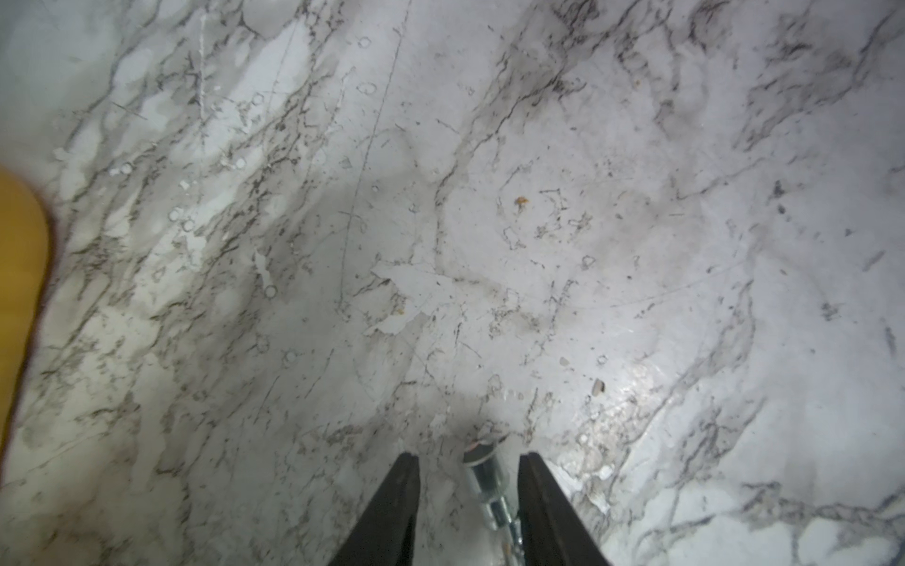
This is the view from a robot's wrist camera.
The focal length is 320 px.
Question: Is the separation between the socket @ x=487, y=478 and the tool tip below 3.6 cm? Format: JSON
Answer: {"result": true}

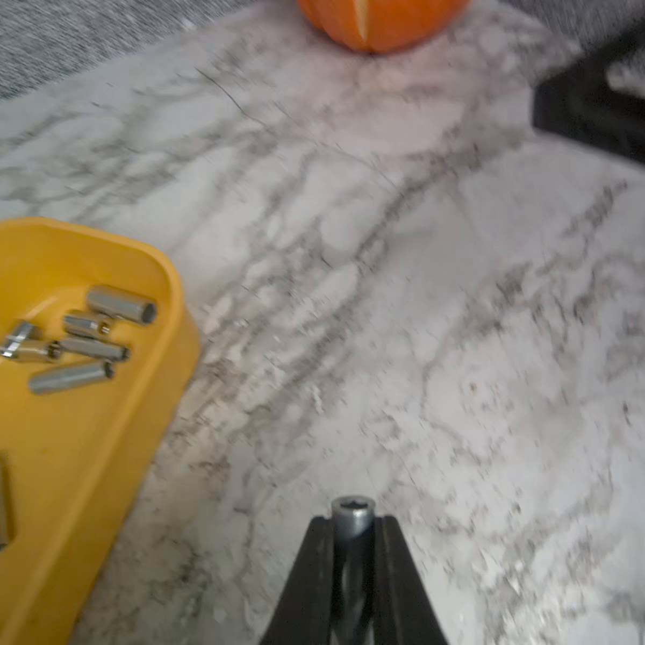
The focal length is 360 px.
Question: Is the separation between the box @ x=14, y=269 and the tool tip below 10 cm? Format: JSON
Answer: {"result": false}

